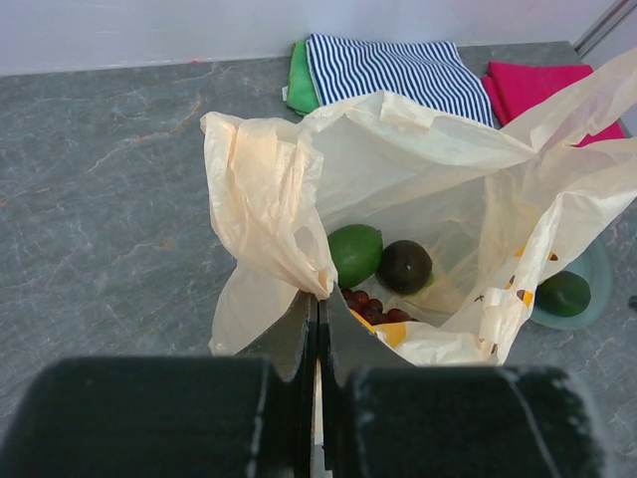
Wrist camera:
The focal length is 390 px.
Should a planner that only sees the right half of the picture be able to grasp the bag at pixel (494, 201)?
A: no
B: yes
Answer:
B: yes
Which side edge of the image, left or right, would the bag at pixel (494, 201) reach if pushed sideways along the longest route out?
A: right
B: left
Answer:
B: left
